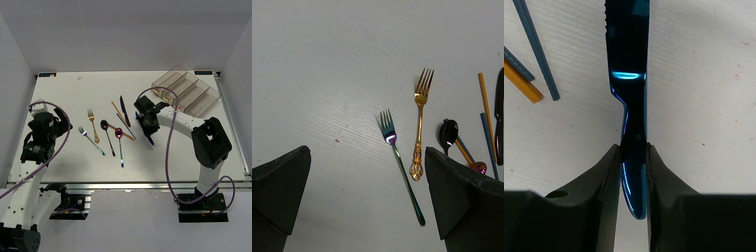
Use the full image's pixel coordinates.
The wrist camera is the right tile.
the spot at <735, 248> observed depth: 29 millimeters
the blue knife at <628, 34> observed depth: 104 millimeters
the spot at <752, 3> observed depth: 135 millimeters
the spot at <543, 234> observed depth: 39 millimeters
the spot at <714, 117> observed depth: 177 millimeters
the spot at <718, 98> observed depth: 169 millimeters
